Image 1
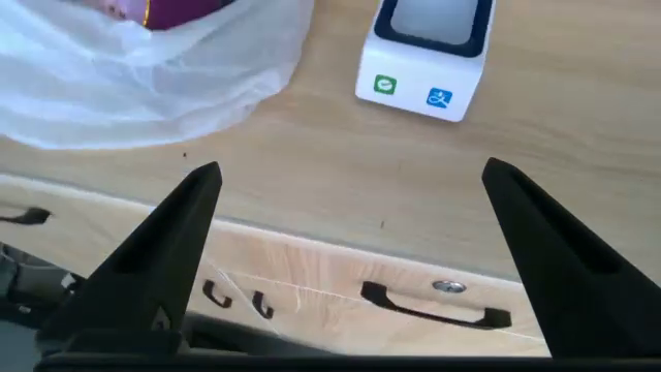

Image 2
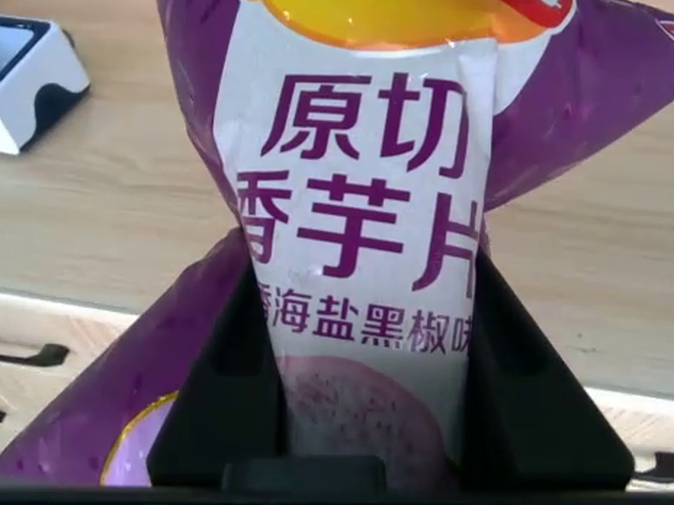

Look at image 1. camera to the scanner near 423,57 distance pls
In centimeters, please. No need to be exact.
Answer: It's 27 cm away.
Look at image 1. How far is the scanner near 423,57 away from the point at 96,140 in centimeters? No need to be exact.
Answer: Roughly 27 cm.
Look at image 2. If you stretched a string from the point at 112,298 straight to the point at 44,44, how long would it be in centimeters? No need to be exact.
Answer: approx 25 cm
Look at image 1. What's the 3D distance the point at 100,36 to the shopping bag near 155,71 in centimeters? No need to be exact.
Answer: ~4 cm
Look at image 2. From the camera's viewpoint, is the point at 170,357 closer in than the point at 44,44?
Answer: yep
